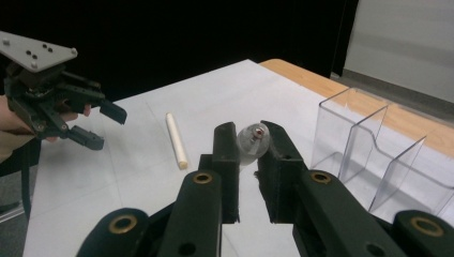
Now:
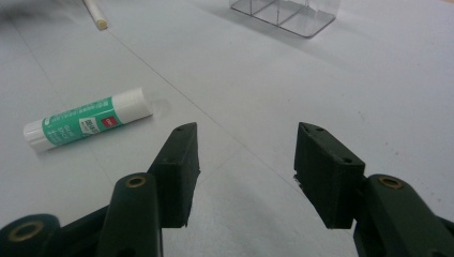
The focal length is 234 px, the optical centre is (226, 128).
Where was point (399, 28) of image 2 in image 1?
out of view
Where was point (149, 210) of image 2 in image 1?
on the gripper
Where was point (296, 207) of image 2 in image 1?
out of view
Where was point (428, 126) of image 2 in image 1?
out of view
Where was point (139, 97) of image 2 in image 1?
out of view
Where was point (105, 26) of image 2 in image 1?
[185, 166]
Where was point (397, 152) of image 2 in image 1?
out of view
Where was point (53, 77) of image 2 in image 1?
hidden
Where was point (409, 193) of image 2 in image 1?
on the gripper
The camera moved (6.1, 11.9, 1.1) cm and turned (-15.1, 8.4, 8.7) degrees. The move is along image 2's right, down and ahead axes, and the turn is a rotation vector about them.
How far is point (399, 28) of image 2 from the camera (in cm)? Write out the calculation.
Match in image 1: out of view, so can't triangulate
Estimated depth ≈ 24.7 cm
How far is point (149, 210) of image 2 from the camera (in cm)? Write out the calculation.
Match in image 1: it moves with the camera, so can't triangulate
Estimated depth ≈ 5.7 cm
